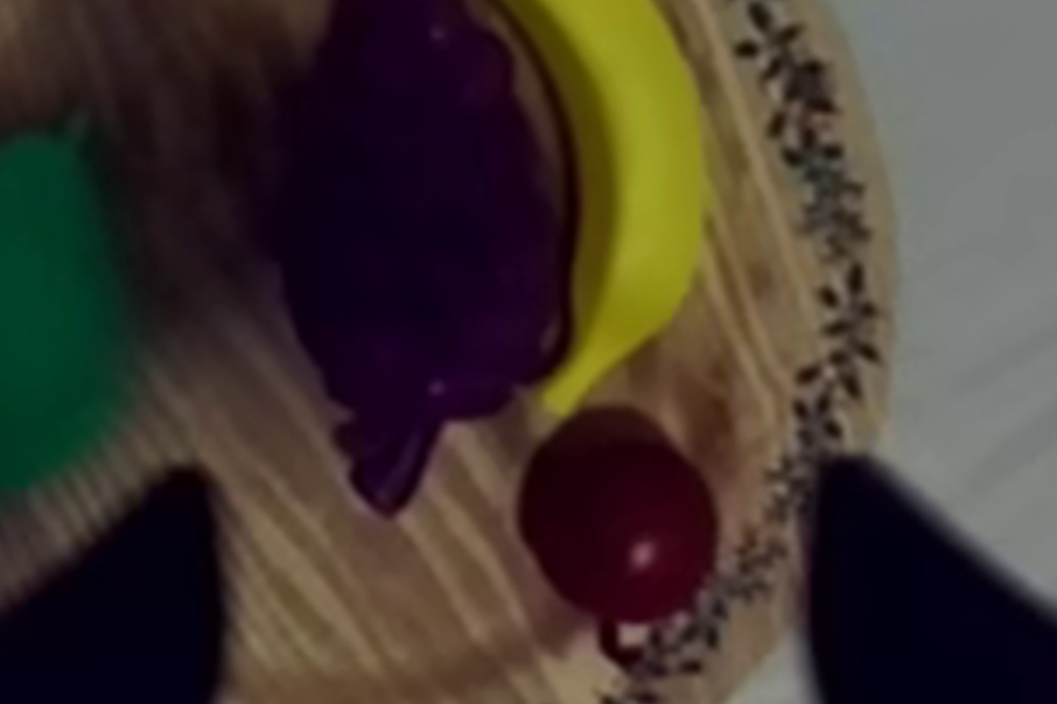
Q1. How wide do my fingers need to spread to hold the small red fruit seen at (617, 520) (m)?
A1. 0.05 m

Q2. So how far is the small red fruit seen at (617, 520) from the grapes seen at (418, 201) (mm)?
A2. 95 mm

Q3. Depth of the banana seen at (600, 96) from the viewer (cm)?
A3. 32 cm

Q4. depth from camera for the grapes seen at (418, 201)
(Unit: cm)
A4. 29 cm

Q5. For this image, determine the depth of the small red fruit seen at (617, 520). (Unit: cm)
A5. 33 cm

